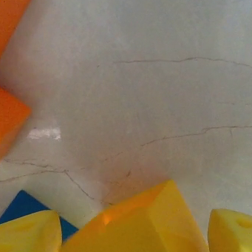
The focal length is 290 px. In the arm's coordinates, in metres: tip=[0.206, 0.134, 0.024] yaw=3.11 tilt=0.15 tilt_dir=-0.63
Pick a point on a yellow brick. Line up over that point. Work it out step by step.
Yellow brick: at (140, 247)
Where the gripper would land: (133, 224)
Error right in the image ≈ 0.004 m
Error up in the image ≈ 0.005 m (measured in the arm's xy plane; from this camera angle, the point appears below the landing spot)
Image right, in the arm's axes = (cos(yaw), sin(yaw)) = (cos(3.11), sin(3.11)) = (-1.000, 0.032)
Image up, in the arm's axes = (-sin(yaw), cos(yaw)) = (-0.032, -1.000)
Move = error right × image right + error up × image up = 0.004 × (-1.000, 0.032) + 0.005 × (-0.032, -1.000) = (-0.004, -0.005) m
Goal = tip + move = (0.206, 0.134) + (-0.004, -0.005) = (0.202, 0.129) m
Length of the move = √((-0.004)² + (-0.005)²) = 0.006 m
Lined up already (within 0.02 m)? 0.006 < 0.02, so yes
